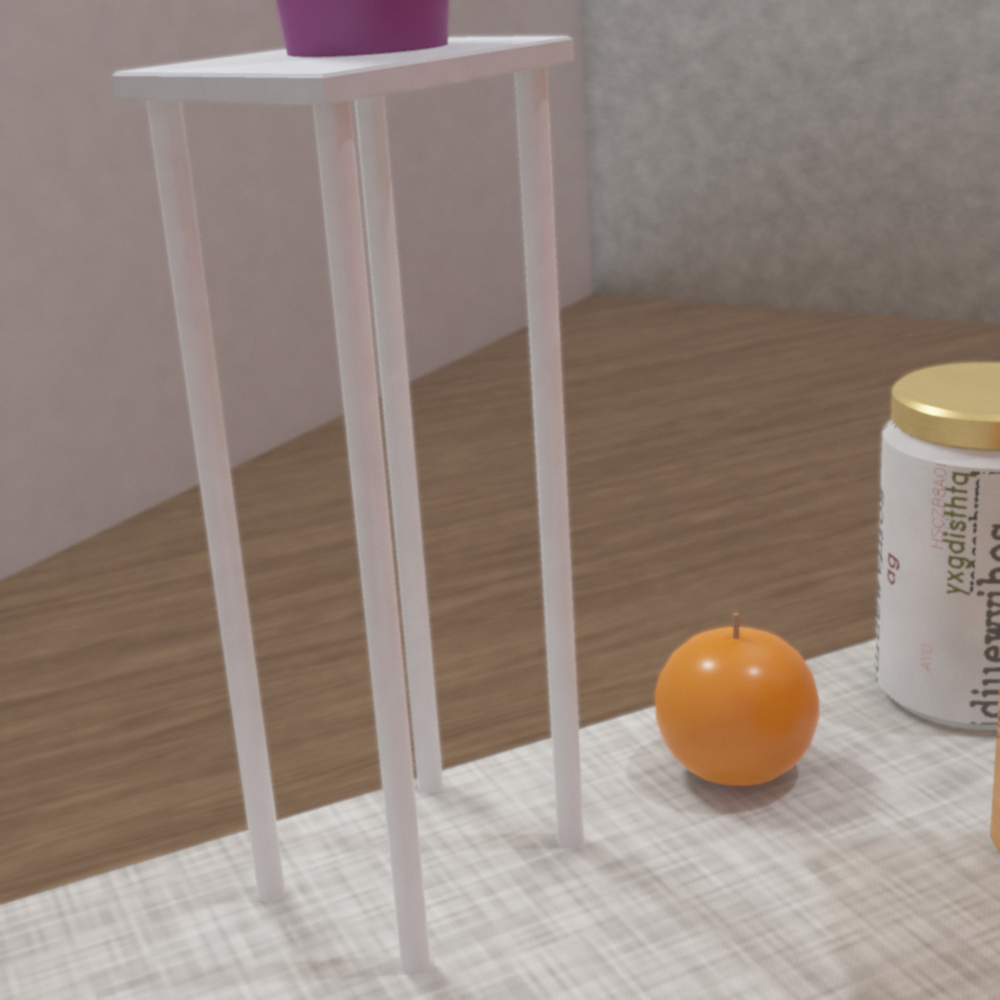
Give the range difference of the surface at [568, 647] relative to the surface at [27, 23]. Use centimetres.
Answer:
About -206 cm.
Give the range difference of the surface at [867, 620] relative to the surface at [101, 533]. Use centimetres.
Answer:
About -56 cm.
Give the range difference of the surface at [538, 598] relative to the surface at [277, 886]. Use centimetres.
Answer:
About 195 cm.
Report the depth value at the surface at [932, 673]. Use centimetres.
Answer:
About 62 cm.
